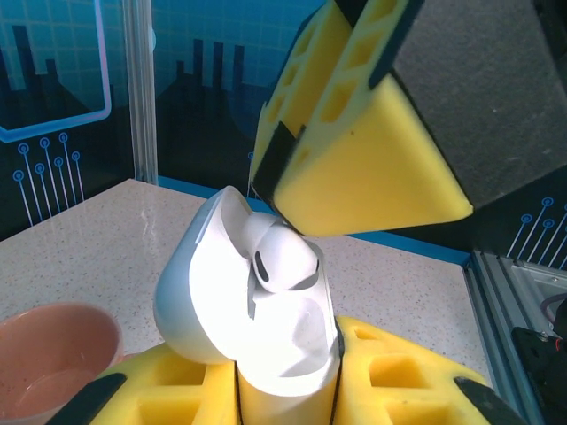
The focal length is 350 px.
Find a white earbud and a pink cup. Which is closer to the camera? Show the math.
White earbud: at (282, 257), depth ≈ 8.2 cm
Pink cup: at (56, 345), depth ≈ 33.2 cm
Comparison: 8.2 < 33.2
Closer to the camera: white earbud
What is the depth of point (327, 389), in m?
0.070
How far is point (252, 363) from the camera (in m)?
0.070
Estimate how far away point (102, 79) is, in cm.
64.2
